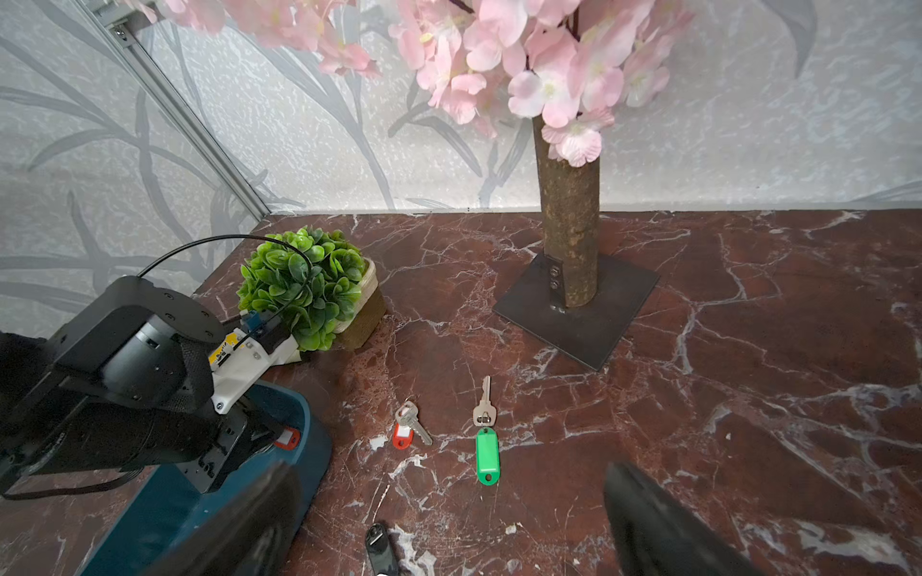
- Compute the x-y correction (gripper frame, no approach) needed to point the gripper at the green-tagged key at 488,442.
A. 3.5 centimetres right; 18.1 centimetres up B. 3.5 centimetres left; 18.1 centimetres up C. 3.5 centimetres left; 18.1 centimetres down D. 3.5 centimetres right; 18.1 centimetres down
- D.
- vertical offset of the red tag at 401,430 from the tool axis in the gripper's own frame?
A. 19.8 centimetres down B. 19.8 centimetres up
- A.
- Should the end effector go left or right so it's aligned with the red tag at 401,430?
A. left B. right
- A.
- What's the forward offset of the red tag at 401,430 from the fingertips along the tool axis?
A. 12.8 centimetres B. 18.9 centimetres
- B.
